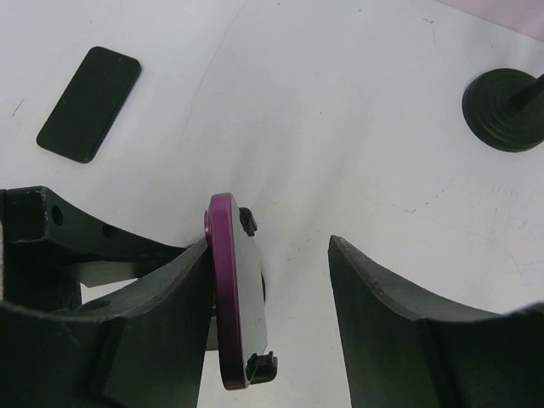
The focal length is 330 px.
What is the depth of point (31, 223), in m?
0.119
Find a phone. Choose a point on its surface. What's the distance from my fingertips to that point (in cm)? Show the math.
Where the fingertips would meet: pixel (273, 244), depth ≈ 14.9 cm
Phone: pixel (74, 131), depth ≈ 39.5 cm
Forward = object depth - fingertip depth = 39.5 - 14.9 = 24.6 cm
Right of the fingertips ≈ -24.0 cm
Down from the fingertips ≈ -10.7 cm
Straight-line distance = sqrt(forward^2 + right^2 + down^2) = sqrt(24.6^2 + (-24.0)^2 + (-10.7)^2) = 36.0 cm
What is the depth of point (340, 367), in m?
0.343
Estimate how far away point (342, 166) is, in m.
0.398
